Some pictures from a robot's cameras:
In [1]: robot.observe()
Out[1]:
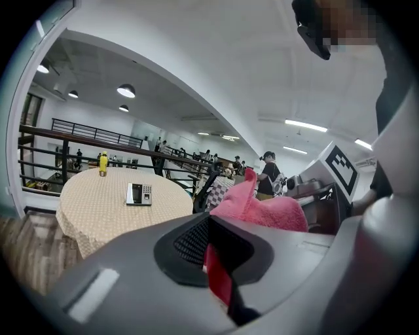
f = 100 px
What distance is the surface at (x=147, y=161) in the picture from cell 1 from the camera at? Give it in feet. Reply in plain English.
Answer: Roughly 17.2 feet.
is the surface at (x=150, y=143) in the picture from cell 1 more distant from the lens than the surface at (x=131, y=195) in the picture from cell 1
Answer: Yes
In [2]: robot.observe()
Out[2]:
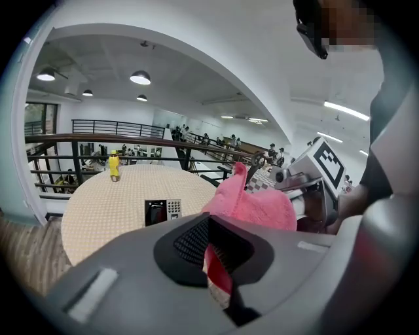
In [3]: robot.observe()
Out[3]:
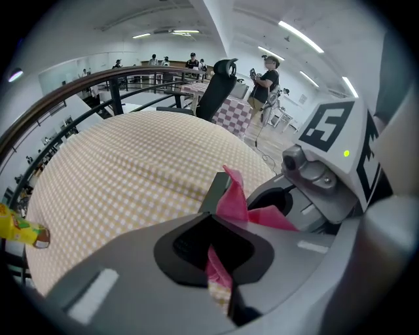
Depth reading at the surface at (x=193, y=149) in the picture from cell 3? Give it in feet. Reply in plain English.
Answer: It's 1.2 feet away.
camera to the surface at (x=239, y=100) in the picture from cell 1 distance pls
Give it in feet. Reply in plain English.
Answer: That's 9.7 feet.
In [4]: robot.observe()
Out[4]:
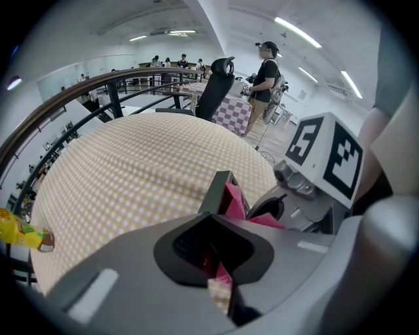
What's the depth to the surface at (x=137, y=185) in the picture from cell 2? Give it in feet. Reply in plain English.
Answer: I'd say 2.0 feet.
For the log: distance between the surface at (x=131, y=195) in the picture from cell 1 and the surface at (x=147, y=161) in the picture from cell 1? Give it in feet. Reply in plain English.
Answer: That's roughly 18.6 feet.
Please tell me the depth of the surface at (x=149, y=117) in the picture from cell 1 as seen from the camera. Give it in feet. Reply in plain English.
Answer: Depth: 19.7 feet.
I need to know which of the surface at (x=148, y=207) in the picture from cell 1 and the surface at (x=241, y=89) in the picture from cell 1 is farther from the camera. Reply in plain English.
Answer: The surface at (x=241, y=89) in the picture from cell 1 is more distant.
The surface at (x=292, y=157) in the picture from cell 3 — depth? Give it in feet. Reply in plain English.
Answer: Somewhere near 0.3 feet.
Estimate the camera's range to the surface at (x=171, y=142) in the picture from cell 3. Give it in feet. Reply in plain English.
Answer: Looks like 1.2 feet.
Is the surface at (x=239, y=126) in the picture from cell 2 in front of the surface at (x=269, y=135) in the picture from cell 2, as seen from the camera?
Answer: No
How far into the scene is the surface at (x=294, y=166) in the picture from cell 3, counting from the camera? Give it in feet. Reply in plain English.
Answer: That's 0.3 feet.
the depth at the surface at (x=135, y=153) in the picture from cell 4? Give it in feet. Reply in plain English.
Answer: Maybe 1.0 feet.
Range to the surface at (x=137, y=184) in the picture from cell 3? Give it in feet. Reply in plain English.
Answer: 0.8 feet.
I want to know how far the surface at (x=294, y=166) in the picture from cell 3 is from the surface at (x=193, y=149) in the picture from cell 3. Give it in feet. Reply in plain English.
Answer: 1.0 feet or so.
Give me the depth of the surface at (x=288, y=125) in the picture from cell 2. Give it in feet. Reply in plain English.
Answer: Maybe 12.6 feet.
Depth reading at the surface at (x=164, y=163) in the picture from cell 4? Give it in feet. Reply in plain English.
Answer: 1.0 feet from the camera.
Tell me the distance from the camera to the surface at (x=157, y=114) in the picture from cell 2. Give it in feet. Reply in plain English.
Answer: It's roughly 20.7 feet from the lens.
